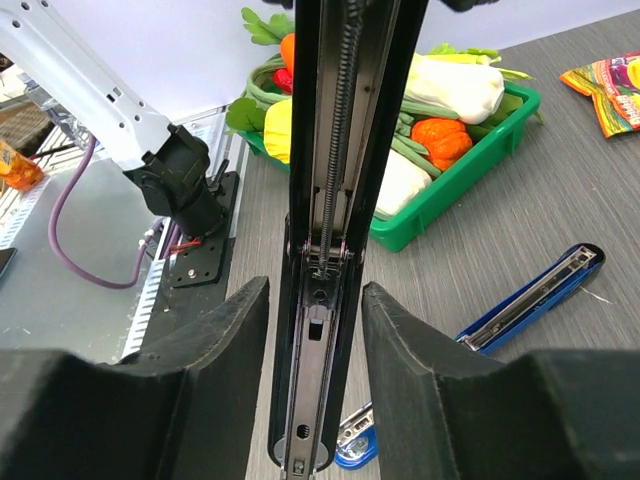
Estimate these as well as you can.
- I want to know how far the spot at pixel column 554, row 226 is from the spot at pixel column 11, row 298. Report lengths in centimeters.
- Roughly 75.5 centimeters.
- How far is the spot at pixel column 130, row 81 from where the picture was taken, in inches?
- Roughly 28.1 inches.
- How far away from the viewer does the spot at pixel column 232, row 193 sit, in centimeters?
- Roughly 57.2 centimeters.
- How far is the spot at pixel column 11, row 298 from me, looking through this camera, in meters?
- Roughly 0.604 meters.
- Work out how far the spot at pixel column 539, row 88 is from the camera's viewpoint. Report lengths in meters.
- Roughly 0.513 meters.
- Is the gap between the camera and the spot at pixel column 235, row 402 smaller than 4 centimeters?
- No.
